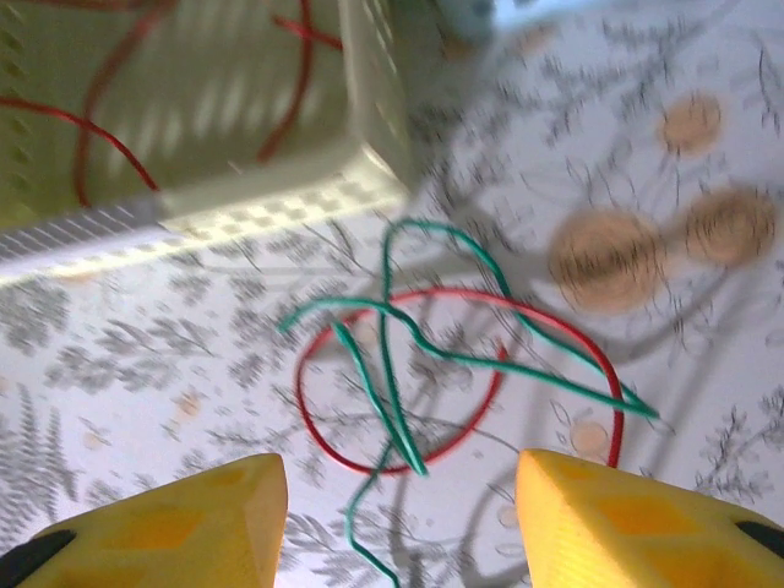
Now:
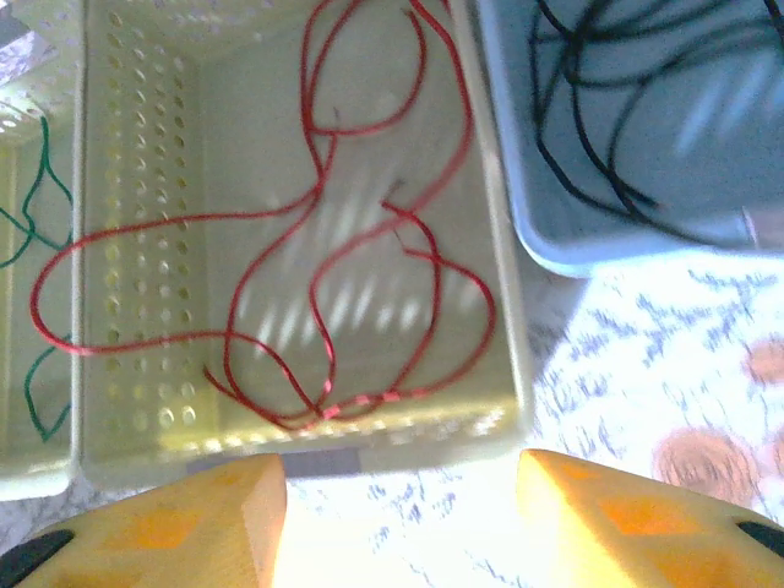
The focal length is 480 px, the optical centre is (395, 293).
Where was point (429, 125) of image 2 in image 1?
out of view
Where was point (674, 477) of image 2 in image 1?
[573, 267]
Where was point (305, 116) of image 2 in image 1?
out of view
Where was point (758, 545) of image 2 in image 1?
on the gripper
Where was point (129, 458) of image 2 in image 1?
out of view
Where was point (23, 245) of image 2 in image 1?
out of view
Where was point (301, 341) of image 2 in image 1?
[163, 151]
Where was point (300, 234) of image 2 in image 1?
[161, 25]
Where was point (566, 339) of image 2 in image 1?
[460, 121]
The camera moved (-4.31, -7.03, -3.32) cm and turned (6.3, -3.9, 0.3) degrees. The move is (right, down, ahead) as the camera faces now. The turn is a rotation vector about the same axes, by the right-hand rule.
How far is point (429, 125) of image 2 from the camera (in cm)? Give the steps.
In image 1: out of view, so can't triangulate
Depth by eye: about 26.9 cm
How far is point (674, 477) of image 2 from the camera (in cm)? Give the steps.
In image 1: (573, 267)
Lens distortion: small
Without the rotation = (573, 267) rotated by (-6.3, 3.9, -0.3) degrees = (611, 319)
Disparity in y = 319 - 477 = -158 px
Pixels from centre = 319 - 293 = 26 px
Depth = (focal length * move down - pixels from centre * move ahead) / disparity = (480 * (-7.03) - 26 * (-3.32)) / (-158) = (-3374.4 - (-86.32)) / (-158) = -3288.08 / (-158) = 20.8 cm
